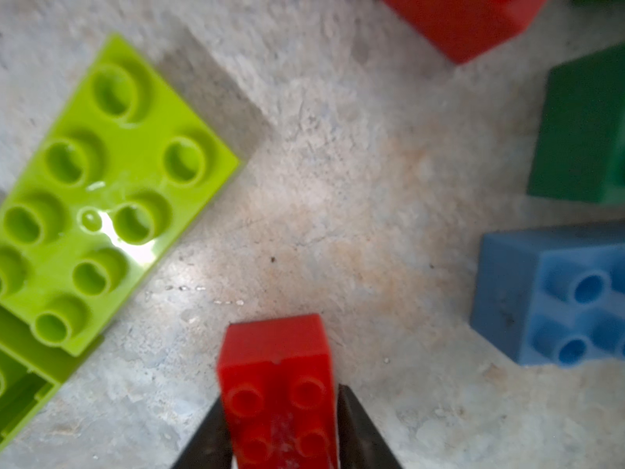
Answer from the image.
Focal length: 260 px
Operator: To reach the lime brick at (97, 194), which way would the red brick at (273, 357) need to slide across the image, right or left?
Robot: Left
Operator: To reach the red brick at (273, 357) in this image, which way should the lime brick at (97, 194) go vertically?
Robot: Down
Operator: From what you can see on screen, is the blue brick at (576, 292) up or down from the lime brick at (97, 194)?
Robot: Down
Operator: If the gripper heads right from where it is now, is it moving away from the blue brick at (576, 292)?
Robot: No
